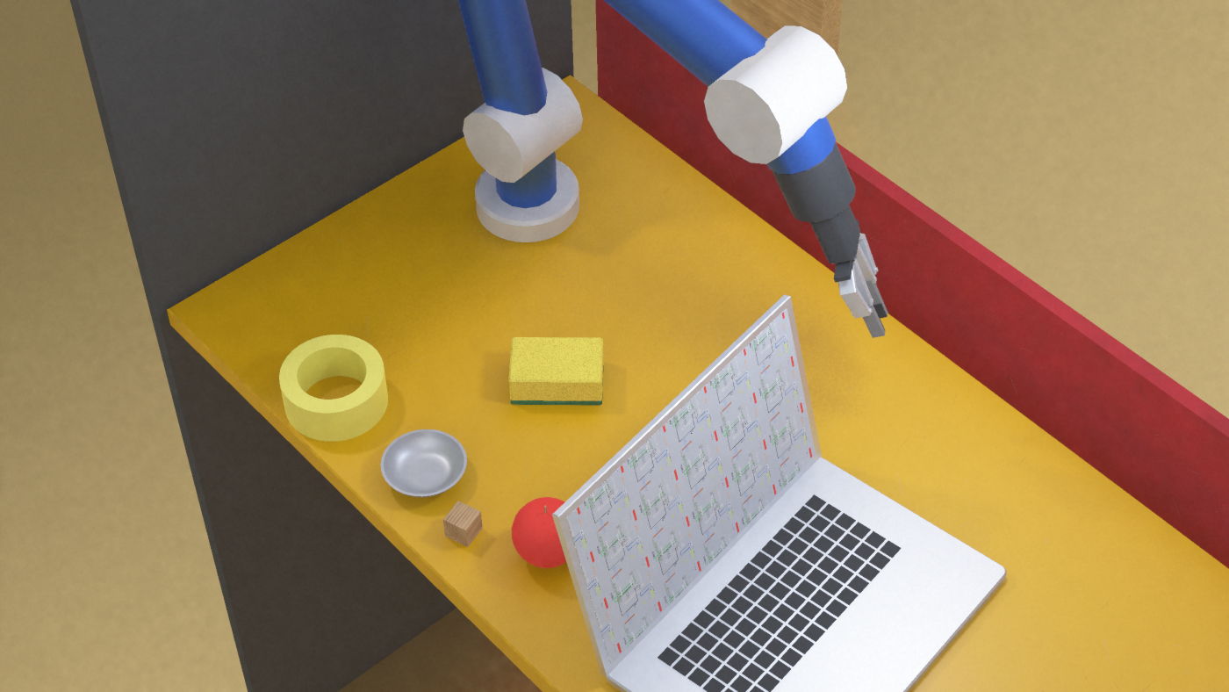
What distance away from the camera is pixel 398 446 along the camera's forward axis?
230.4 centimetres

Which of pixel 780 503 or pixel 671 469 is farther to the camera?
pixel 780 503

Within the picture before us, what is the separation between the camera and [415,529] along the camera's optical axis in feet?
7.377

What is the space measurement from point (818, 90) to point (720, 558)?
49.8 centimetres

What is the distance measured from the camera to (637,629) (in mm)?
2125

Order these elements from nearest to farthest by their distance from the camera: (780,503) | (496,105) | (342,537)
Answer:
(780,503)
(496,105)
(342,537)

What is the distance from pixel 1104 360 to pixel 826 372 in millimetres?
306

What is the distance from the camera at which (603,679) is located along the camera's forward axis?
6.959 ft

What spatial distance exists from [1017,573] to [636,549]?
41.2cm

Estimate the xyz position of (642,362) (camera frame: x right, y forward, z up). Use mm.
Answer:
(31, 2402, -18)

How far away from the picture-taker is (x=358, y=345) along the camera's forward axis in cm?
236.0

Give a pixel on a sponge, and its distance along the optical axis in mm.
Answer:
(556, 371), 2340 mm

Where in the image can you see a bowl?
(423, 463)

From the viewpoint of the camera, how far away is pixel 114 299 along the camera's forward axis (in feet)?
12.355

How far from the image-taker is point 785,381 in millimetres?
2195

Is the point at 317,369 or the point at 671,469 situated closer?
the point at 671,469

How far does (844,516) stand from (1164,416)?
0.352 meters

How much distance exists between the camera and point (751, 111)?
2018 millimetres

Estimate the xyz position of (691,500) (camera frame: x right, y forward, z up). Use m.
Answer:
(0.076, 2.130, -0.154)
